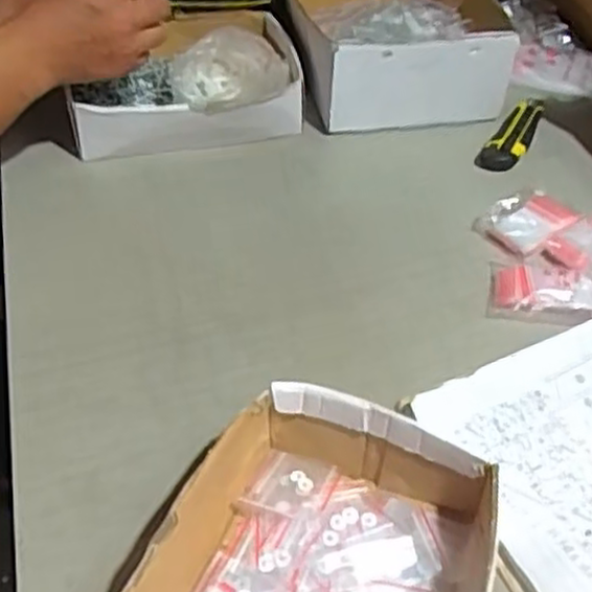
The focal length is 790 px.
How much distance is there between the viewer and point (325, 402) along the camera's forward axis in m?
0.517

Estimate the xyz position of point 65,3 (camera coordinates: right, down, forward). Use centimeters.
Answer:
(-19.0, -24.2, 65.1)

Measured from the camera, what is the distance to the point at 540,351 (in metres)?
0.610

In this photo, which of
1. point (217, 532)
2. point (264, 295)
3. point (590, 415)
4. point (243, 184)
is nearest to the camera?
point (217, 532)

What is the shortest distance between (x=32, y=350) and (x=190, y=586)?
226mm

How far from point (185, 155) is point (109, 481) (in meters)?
0.359

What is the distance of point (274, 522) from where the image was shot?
1.683 ft

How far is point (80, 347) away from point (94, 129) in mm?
250

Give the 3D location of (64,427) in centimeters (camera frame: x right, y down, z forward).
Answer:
(-16.2, 9.1, 57.6)

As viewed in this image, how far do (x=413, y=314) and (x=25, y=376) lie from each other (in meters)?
0.300

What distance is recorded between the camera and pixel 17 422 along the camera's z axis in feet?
1.879

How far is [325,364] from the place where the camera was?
2.007ft

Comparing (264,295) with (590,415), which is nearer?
(590,415)

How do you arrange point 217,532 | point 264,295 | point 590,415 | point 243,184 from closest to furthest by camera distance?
1. point 217,532
2. point 590,415
3. point 264,295
4. point 243,184

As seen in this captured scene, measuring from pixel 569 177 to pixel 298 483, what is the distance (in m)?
0.440

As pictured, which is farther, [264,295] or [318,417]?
[264,295]

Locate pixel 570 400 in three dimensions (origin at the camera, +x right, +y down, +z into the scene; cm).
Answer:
(20.6, 7.8, 58.3)

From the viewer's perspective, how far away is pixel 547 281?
0.646 metres

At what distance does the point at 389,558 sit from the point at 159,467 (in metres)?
0.173

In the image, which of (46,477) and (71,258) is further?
(71,258)

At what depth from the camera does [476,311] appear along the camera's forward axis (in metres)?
0.646

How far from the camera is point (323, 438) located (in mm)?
531

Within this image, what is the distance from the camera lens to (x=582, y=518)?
1.708 ft
